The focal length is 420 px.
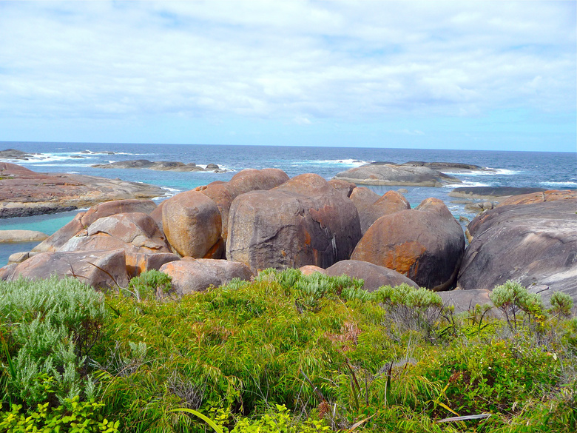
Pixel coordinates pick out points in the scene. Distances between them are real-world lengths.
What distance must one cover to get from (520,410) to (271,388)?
2530 mm

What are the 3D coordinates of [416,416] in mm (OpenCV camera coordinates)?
(1210, 1883, 3992)

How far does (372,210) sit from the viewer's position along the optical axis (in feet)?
53.2

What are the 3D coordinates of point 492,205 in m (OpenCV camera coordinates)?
(16.95, -0.92, 35.22)

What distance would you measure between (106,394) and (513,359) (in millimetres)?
4170

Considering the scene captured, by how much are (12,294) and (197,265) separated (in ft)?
15.2

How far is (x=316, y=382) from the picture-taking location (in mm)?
4785

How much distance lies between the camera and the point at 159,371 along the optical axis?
4.45m

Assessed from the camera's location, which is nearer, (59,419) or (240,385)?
(59,419)

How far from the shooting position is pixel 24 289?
16.1 feet

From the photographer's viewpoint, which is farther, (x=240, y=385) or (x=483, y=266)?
(x=483, y=266)

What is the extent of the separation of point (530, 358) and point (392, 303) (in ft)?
8.86

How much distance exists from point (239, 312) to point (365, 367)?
2155mm

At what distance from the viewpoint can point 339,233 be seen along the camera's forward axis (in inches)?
500

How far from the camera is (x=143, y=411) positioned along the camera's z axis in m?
4.03

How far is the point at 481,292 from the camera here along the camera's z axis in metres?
8.98

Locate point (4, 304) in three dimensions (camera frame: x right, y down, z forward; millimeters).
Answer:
(-2931, 910, 4375)

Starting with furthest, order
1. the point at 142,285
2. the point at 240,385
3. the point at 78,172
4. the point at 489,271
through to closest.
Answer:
the point at 78,172
the point at 489,271
the point at 142,285
the point at 240,385

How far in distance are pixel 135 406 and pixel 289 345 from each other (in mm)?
2040

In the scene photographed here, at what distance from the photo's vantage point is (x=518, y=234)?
1202 centimetres

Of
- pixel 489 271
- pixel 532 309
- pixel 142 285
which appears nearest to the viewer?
pixel 532 309

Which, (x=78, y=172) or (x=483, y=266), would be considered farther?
(x=78, y=172)

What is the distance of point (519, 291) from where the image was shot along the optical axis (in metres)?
6.52
